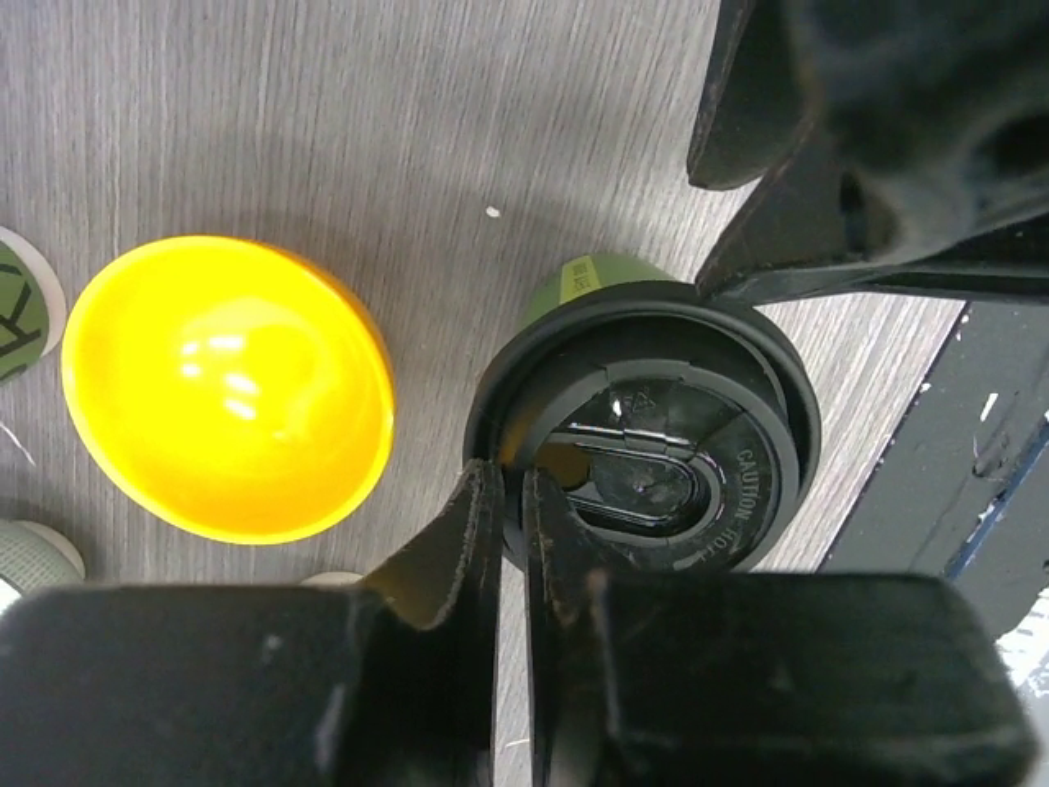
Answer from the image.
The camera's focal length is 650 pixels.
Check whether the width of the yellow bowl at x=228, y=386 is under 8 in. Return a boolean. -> true
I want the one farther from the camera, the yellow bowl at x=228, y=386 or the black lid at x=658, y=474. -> yellow bowl
